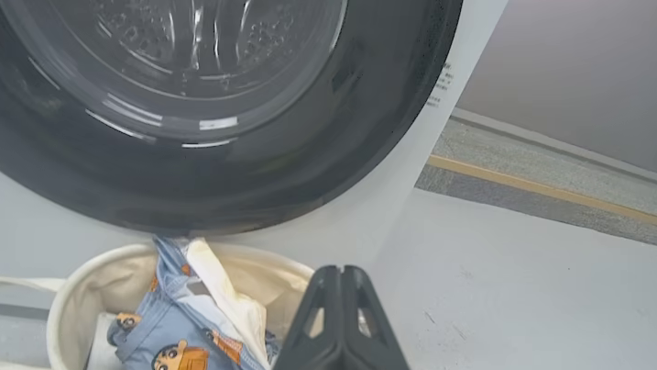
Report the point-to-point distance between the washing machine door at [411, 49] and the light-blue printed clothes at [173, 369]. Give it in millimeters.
358 millimetres.
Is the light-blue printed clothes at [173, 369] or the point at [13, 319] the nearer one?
The light-blue printed clothes at [173, 369].
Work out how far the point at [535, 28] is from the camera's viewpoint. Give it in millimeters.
1366 millimetres.
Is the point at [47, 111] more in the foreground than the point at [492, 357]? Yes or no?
Yes.
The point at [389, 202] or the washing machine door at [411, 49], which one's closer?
The washing machine door at [411, 49].
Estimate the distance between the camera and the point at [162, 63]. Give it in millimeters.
456 millimetres.
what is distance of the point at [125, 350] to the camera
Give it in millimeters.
408 millimetres.
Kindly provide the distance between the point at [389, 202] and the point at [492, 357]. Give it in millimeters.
443 millimetres.
